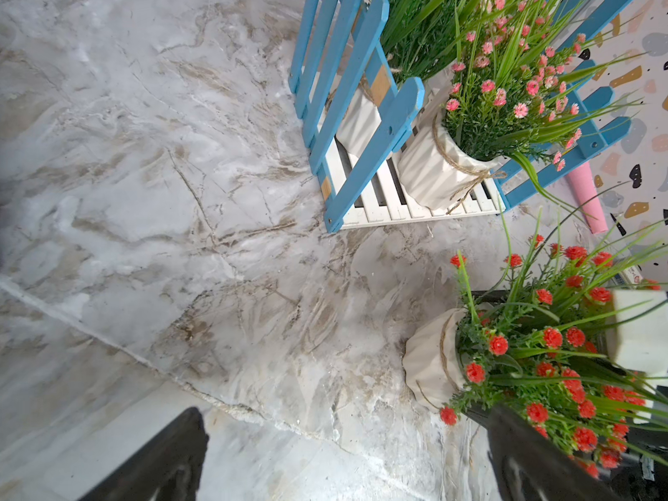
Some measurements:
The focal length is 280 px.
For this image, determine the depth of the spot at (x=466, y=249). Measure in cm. 37.3
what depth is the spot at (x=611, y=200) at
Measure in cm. 58.7
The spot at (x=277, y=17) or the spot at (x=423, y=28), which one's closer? spot at (x=423, y=28)
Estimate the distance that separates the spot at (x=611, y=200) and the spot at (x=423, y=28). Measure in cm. 63.9
